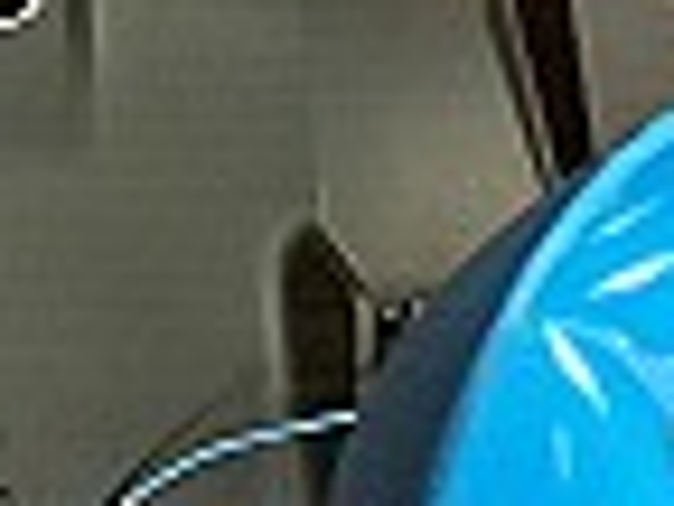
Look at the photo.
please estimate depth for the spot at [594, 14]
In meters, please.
0.58 m
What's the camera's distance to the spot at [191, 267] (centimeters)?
42 cm
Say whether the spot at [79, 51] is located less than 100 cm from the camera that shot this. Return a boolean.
True
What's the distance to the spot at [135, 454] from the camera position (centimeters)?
38 cm
